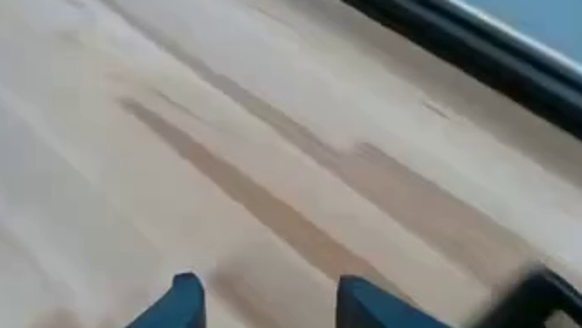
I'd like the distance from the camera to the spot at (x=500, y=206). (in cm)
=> About 28.2 centimetres
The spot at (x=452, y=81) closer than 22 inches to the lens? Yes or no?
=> Yes
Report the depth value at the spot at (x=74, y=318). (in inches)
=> About 9.8 inches
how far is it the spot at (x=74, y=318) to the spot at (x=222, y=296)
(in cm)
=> About 7.1 centimetres
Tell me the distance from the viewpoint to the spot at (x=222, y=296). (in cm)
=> About 25.6 centimetres
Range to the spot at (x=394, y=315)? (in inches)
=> About 3.4 inches
